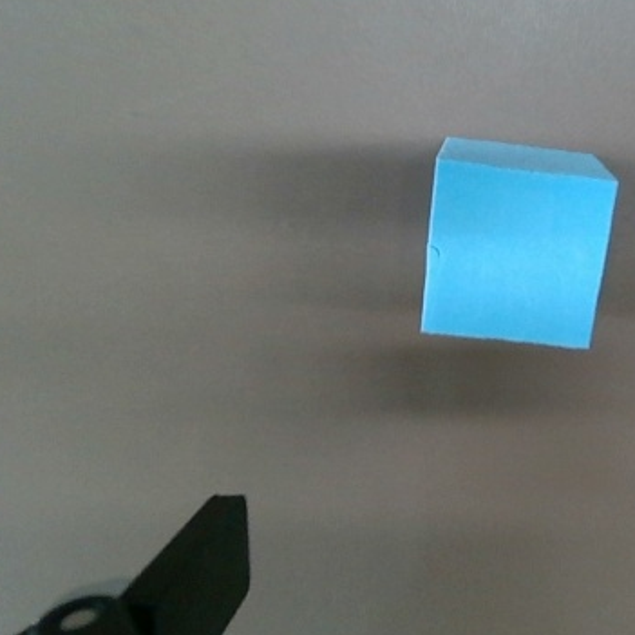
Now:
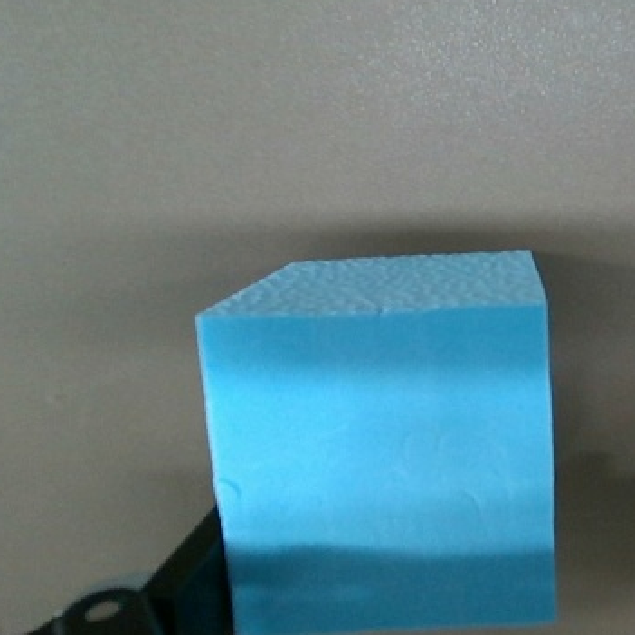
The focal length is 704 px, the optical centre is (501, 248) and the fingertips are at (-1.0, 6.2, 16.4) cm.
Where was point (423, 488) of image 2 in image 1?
[534, 265]
